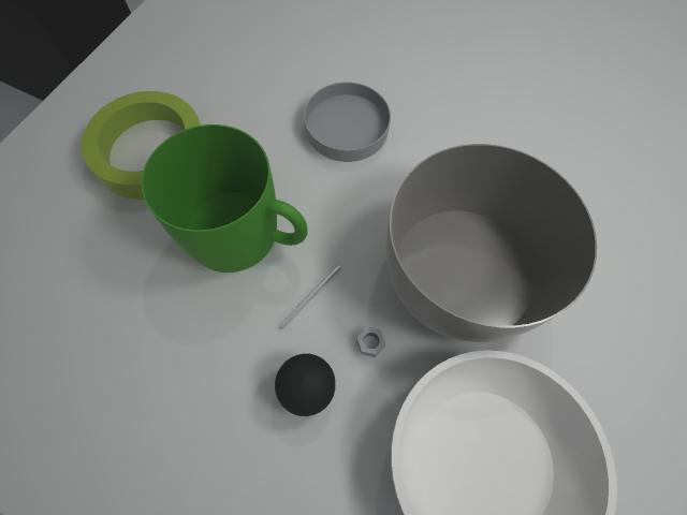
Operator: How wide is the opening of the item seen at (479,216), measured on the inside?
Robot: 14 centimetres
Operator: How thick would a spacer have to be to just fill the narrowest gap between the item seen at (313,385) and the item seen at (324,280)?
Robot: 3 centimetres
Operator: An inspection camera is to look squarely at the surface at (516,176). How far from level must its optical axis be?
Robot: 3 degrees
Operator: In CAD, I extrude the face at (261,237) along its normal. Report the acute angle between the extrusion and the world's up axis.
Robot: 86 degrees
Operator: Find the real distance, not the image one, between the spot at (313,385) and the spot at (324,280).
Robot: 10 centimetres
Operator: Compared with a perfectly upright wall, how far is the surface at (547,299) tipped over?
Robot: 12 degrees
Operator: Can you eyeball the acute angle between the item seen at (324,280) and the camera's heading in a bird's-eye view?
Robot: 40 degrees
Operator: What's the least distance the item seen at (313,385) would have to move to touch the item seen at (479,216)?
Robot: 7 centimetres
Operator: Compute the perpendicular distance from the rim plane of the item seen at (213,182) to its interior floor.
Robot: 8 centimetres
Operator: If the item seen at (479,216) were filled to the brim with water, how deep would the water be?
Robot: 8 centimetres
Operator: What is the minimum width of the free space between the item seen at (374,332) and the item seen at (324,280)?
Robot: 5 centimetres
